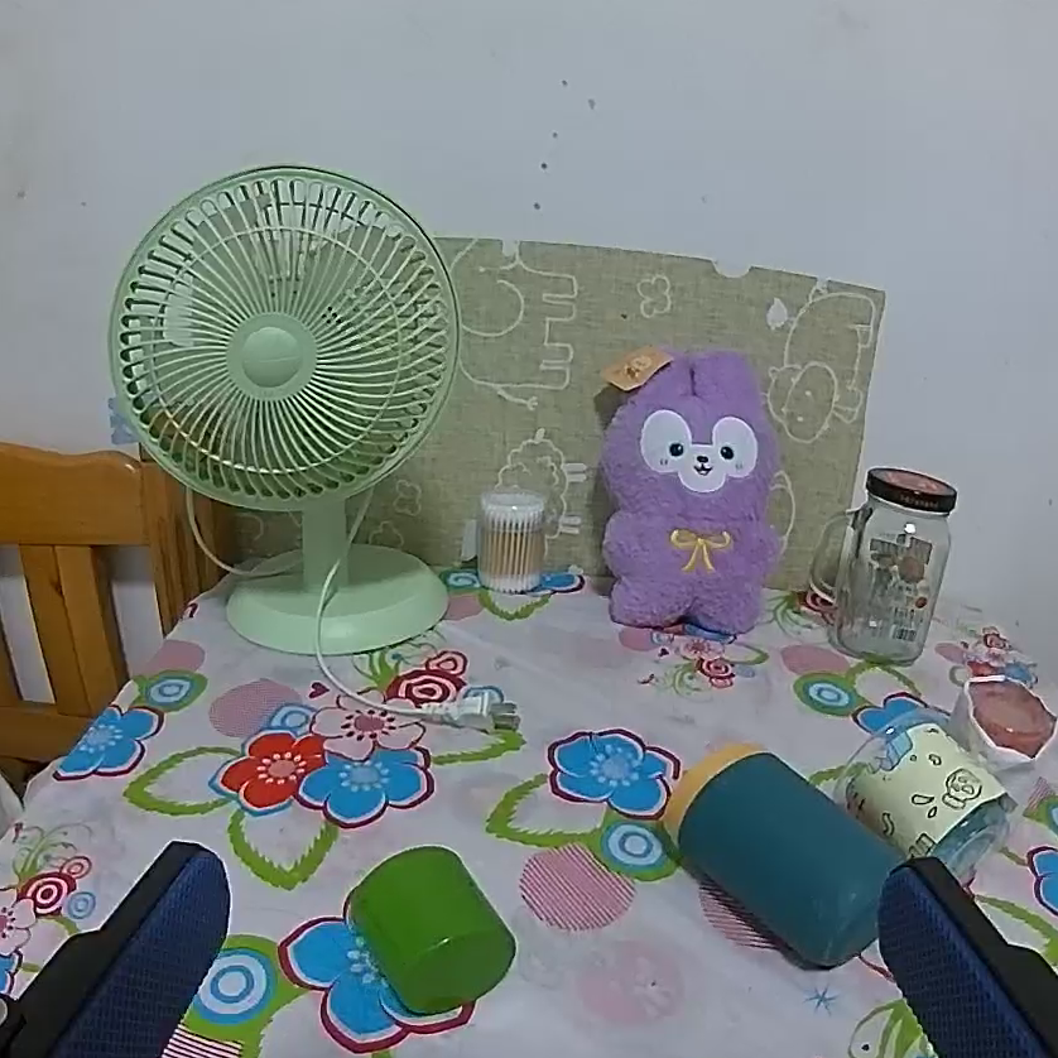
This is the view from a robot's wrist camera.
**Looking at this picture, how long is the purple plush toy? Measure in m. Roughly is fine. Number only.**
0.21

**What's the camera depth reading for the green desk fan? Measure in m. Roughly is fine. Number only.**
0.39

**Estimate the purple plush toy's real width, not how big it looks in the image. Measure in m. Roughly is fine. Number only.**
0.12

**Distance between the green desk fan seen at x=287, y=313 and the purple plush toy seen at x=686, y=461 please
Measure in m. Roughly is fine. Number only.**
0.31

